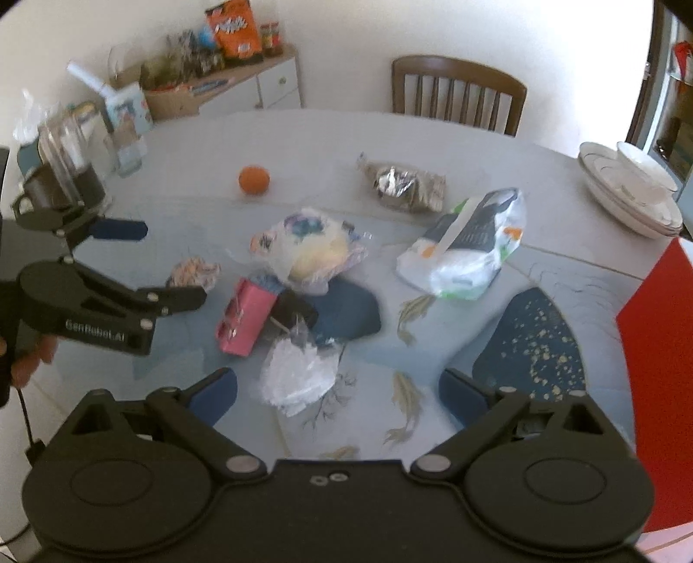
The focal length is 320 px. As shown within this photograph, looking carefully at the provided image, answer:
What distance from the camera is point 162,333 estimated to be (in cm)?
24.2

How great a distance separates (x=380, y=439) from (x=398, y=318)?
9.4 cm

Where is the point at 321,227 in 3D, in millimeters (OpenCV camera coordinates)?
(-15, -54, 247)

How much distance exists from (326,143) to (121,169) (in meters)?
0.369

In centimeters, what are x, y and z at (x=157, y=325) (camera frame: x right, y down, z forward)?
(-15.9, 2.5, 24.7)

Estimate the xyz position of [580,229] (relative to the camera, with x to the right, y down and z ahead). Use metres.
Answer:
(0.286, -0.080, 0.301)

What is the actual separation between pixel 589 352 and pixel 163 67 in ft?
3.656

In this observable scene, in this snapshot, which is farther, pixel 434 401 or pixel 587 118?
pixel 587 118

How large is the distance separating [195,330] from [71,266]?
119mm

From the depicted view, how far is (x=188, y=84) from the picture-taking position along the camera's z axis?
0.766 metres

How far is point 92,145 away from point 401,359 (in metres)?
0.573

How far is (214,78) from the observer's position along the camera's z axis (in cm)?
73.6

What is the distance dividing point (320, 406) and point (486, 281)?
14.2 cm

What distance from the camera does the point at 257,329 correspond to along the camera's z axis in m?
0.221

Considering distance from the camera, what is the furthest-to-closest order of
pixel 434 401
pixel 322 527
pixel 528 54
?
pixel 528 54 > pixel 434 401 > pixel 322 527

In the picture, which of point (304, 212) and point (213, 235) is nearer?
point (304, 212)

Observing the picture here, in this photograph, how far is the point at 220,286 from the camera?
270 millimetres

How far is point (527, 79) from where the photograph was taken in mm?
768

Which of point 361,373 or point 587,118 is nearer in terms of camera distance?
point 361,373

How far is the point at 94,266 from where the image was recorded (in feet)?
0.993

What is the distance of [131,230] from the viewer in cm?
21.5

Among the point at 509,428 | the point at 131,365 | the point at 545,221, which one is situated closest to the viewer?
the point at 509,428

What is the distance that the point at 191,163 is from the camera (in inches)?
16.84
